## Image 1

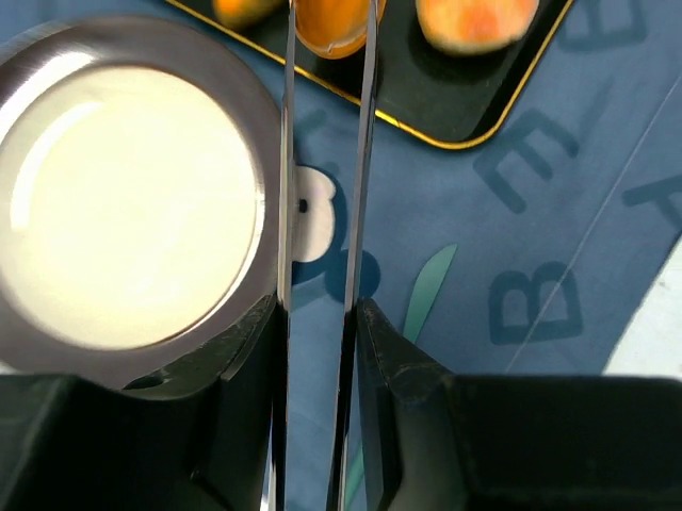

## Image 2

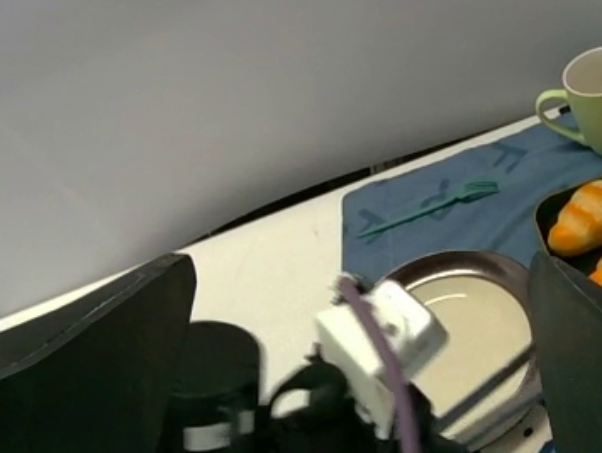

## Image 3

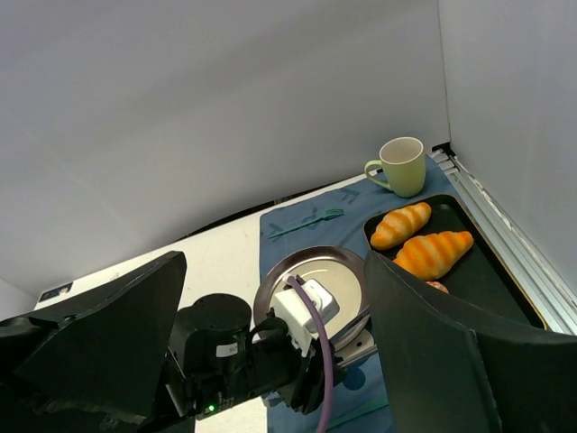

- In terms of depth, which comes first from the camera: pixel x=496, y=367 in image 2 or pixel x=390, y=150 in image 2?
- pixel x=496, y=367 in image 2
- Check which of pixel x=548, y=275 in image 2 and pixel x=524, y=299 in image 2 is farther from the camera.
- pixel x=524, y=299 in image 2
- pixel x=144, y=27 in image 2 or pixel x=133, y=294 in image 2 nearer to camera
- pixel x=133, y=294 in image 2
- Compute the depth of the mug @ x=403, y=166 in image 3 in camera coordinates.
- roughly 66.2 cm
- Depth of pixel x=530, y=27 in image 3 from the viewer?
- roughly 40.8 cm
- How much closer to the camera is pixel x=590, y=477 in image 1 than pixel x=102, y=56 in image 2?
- 75.9 cm
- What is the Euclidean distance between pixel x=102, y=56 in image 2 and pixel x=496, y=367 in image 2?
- roughly 55.3 cm
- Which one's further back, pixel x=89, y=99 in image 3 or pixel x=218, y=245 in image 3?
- pixel x=218, y=245 in image 3
